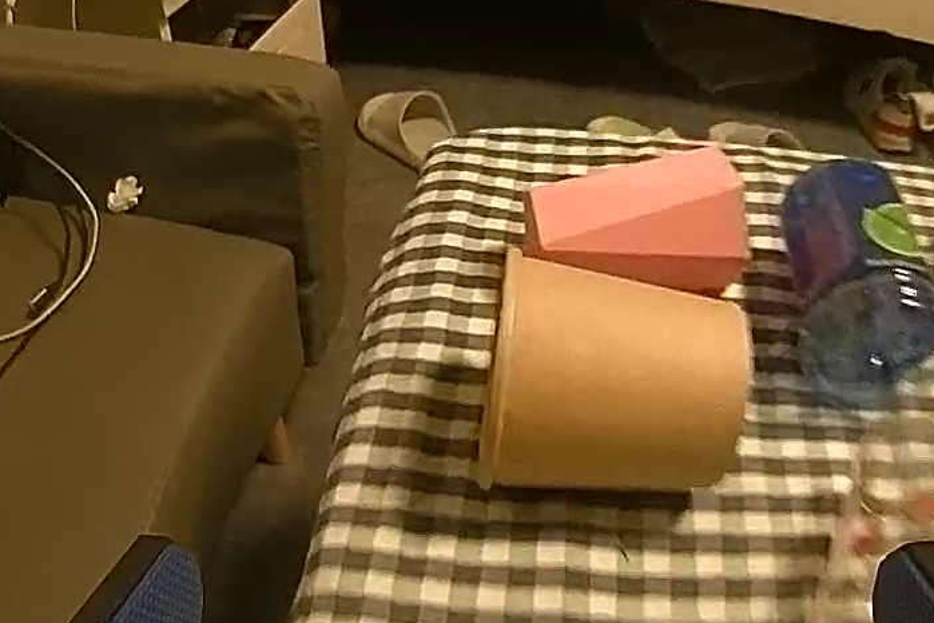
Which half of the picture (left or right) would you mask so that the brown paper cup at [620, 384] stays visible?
left
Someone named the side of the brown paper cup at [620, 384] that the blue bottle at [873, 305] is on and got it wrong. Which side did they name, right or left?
left
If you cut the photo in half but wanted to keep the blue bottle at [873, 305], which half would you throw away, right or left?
left
